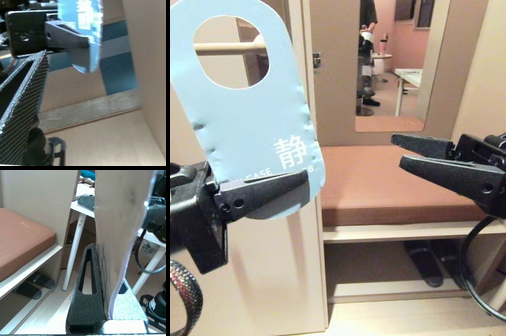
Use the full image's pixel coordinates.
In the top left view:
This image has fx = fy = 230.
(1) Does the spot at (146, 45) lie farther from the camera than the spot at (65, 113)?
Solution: nope
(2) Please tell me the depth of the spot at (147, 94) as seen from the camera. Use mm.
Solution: approx. 1116mm
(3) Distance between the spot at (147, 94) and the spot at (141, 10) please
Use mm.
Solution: approx. 456mm
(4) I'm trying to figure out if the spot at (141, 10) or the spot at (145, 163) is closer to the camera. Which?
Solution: the spot at (141, 10)
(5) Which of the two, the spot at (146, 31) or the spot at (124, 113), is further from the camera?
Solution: the spot at (124, 113)
